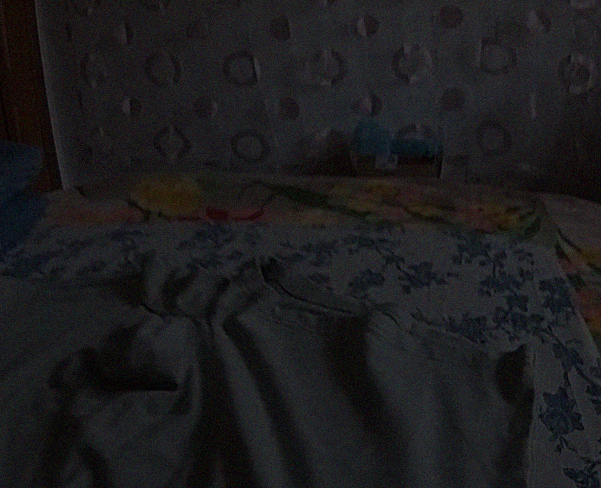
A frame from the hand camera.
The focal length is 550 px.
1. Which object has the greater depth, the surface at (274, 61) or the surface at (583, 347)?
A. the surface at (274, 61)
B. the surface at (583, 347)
A. the surface at (274, 61)
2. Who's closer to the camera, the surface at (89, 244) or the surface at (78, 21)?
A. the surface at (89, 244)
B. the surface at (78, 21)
A. the surface at (89, 244)
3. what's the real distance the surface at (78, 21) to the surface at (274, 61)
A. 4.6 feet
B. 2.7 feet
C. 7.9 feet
B. 2.7 feet
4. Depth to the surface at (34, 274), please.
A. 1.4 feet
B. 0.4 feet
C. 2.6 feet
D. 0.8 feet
A. 1.4 feet
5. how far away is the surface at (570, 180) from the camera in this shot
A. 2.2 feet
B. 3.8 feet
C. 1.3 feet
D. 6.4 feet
D. 6.4 feet
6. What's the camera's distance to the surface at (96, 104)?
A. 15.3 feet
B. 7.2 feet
B. 7.2 feet
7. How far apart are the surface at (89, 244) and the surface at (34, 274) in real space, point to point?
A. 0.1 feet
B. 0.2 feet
B. 0.2 feet
